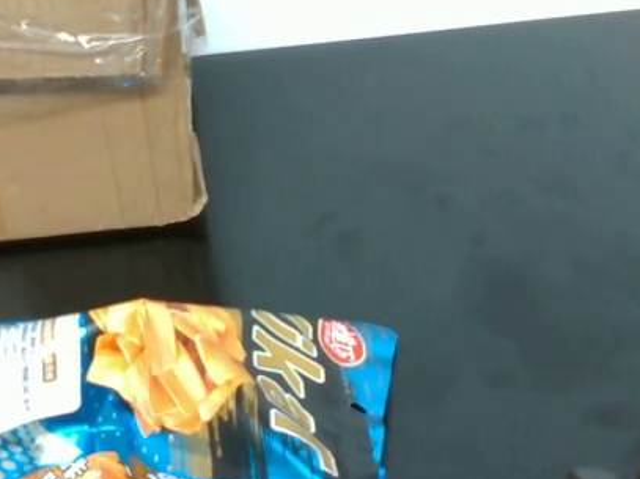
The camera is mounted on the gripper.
less depth (the black worktop located at 486,200 vs the blue snack bag located at 99,420) = The blue snack bag
nearer the camera, the spot at pixel 312,365 or the spot at pixel 601,253 = The spot at pixel 312,365
estimated depth of the spot at pixel 136,382 = 14 inches
the spot at pixel 244,96 distance to camera = 23 inches
the spot at pixel 312,365 → the black worktop located at 486,200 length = 7 inches
lens-to-spot at pixel 571,134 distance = 22 inches
d_depth(the spot at pixel 95,126, the spot at pixel 351,369) = 3 inches
